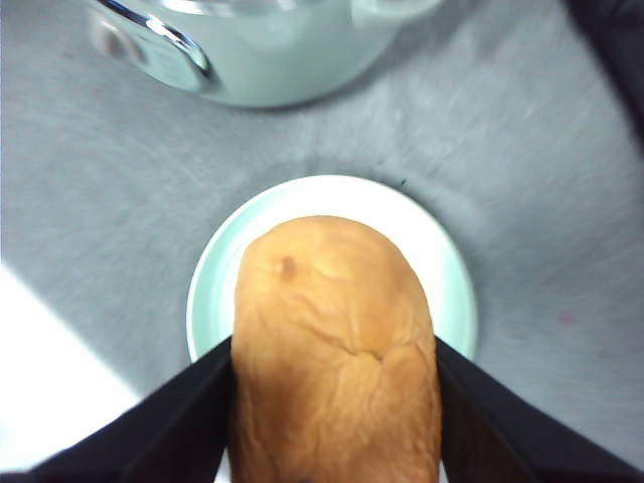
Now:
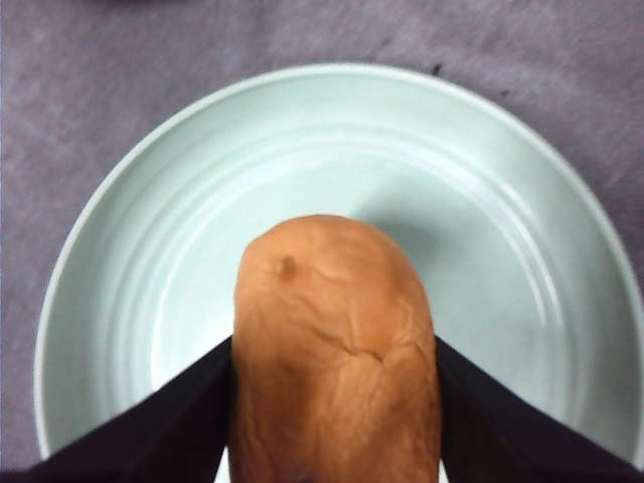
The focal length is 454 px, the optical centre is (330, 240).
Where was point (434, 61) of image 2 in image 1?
[403, 177]
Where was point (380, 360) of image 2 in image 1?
moved
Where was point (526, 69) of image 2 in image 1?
[446, 191]
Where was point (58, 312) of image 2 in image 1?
[200, 273]
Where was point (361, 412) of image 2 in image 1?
moved
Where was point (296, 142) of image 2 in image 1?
[328, 207]
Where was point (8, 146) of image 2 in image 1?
[166, 176]
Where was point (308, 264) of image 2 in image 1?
moved
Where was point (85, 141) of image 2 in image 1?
[212, 183]
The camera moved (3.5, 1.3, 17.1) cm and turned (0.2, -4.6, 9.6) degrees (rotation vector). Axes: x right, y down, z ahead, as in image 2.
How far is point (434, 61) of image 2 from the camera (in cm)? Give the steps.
Match in image 1: (403, 177)
Lens distortion: small
Without the rotation = (403, 177) rotated by (-0.2, 4.6, -9.6) degrees = (429, 163)
Parallax in y = 163 - 61 = 102 px
Pixels from centre = 163 - 240 = -77 px
Depth = (focal length × move down - pixels from centre × move ahead) / parallax = (454 × 1.3 - (-77) × 17.1) / 102 = (590.2 - (-1316.7)) / 102 = 1906.9 / 102 = 18.7 cm
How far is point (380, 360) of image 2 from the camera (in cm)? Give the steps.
Match in image 1: it moved, so can't triangulate
Depth ≈ 9.1 cm
